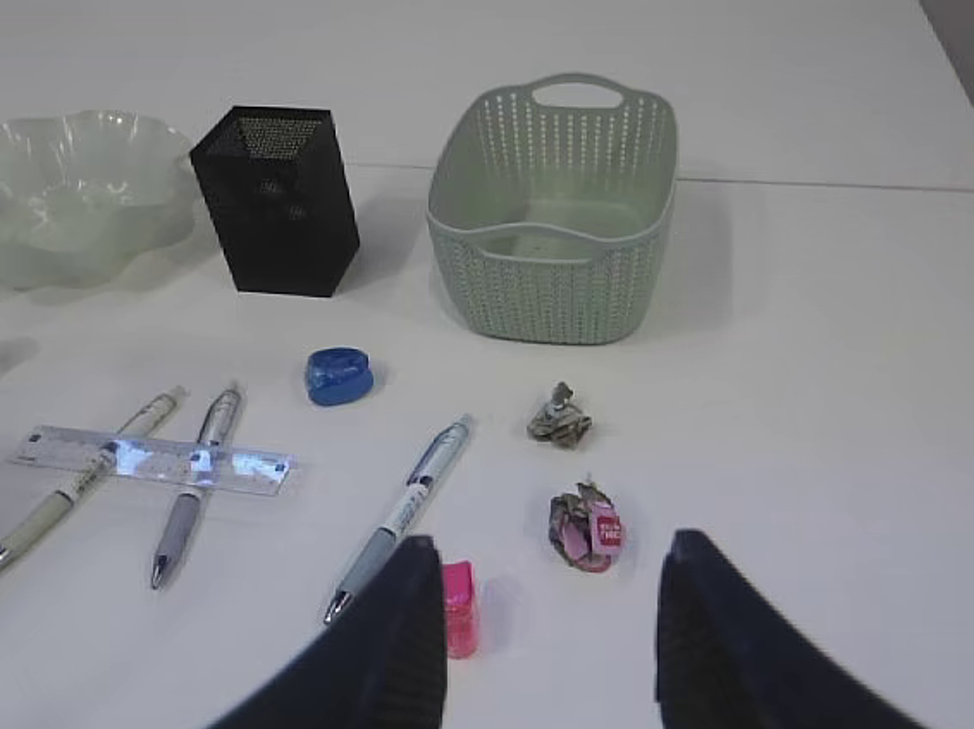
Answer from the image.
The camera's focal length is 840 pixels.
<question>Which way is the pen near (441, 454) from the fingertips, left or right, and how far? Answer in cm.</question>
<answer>5.4 centimetres to the left</answer>
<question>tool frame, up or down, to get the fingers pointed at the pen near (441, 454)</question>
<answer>Down</answer>
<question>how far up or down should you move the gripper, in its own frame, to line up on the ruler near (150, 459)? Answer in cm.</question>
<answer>16.9 centimetres down</answer>
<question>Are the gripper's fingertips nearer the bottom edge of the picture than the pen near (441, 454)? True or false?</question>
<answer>True</answer>
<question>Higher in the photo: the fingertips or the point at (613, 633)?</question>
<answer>The fingertips</answer>
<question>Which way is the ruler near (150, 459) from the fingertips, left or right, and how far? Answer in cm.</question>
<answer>22.0 centimetres to the left</answer>
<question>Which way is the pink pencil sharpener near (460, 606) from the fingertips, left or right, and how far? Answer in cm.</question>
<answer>3.5 centimetres to the left</answer>
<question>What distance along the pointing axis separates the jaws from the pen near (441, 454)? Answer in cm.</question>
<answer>About 32.1 centimetres</answer>
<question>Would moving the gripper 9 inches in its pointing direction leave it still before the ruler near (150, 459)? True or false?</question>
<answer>True</answer>
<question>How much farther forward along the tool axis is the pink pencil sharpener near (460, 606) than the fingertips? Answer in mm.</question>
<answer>About 202 millimetres</answer>
